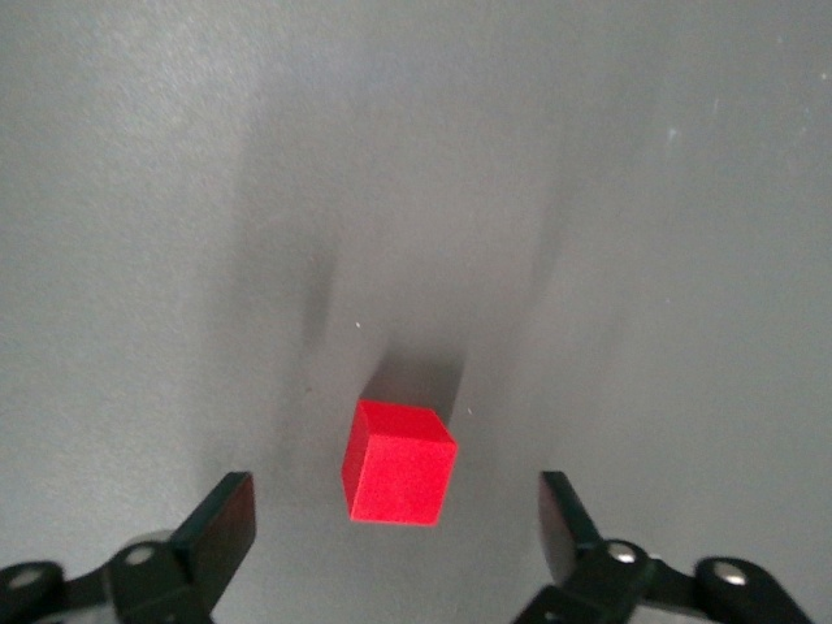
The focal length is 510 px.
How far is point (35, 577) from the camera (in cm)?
9.7
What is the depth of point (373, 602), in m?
0.24
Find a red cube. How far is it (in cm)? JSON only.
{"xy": [399, 455], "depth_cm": 17.7}
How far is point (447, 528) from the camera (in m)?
0.24
